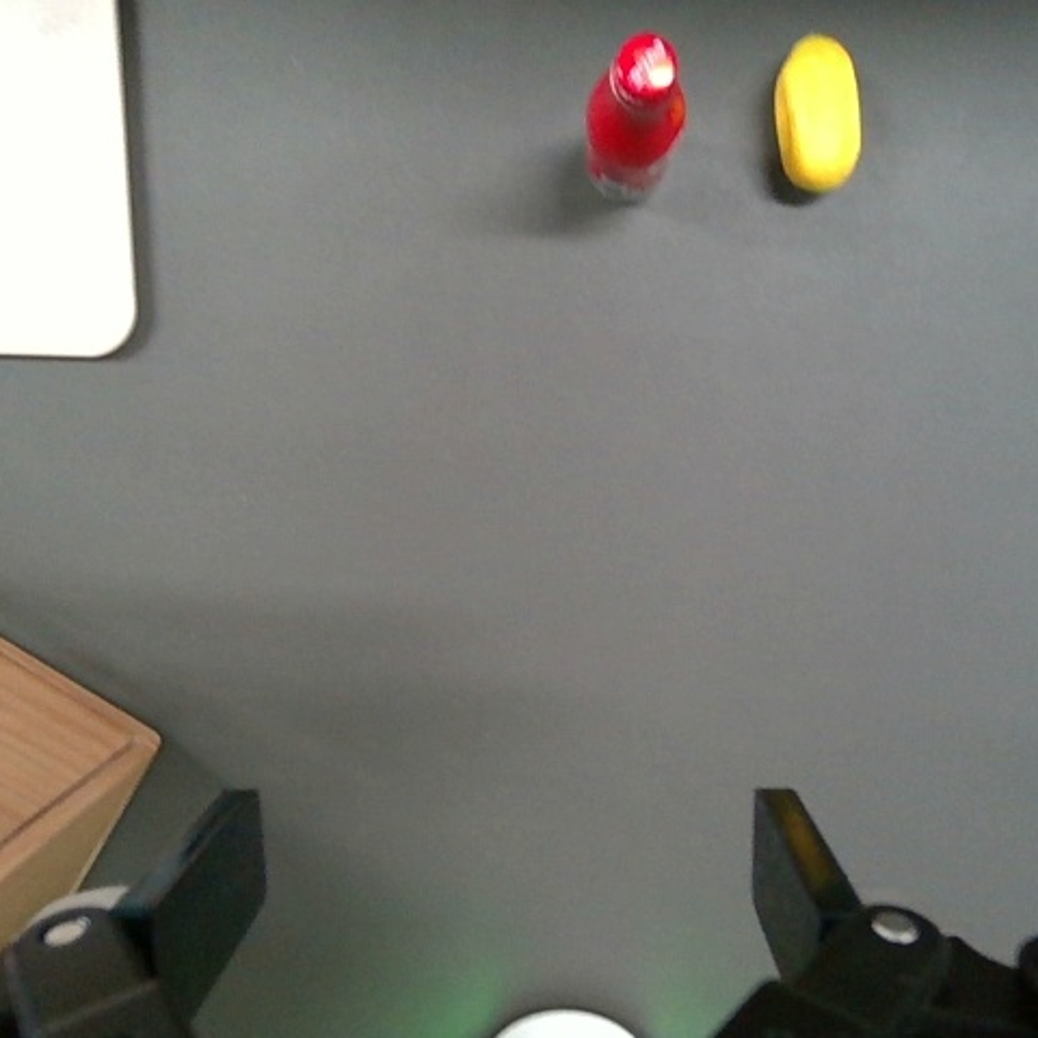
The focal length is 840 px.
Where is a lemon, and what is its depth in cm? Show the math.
Pixel: (816, 109)
Edges: (773, 114), (861, 114)
Size in pixels = 861 - 773 = 88 px
Actual size ≈ 5.2 cm
Distance from the camera = focal length · actual size / size in pixels = 840 · 5.2 / 88 = 49.6 cm
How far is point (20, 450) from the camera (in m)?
0.588
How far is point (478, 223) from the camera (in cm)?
54.9
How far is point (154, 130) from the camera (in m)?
0.543
